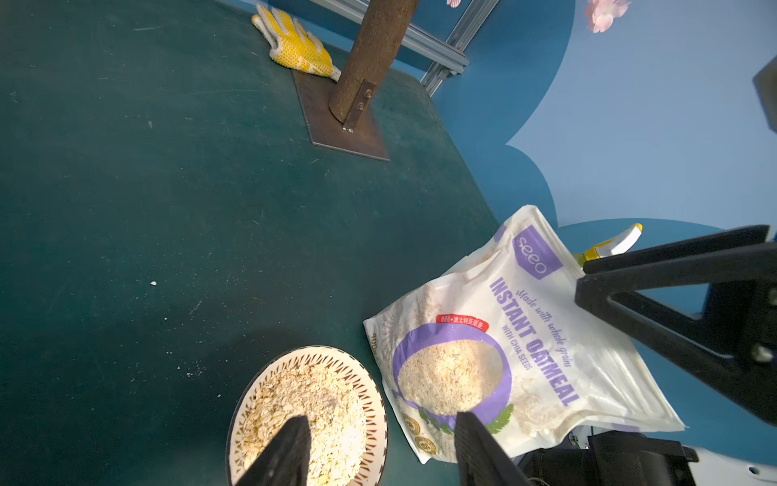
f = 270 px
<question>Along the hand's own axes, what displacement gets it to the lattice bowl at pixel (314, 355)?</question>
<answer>Left by 0.055 meters / down by 0.071 meters / forward by 0.100 meters.</answer>
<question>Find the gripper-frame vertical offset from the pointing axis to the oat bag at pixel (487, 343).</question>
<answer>Down by 0.056 meters.</answer>
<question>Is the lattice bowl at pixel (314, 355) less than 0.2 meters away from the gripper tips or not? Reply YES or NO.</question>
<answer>YES.</answer>
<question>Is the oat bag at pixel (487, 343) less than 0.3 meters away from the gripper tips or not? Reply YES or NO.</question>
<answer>YES.</answer>
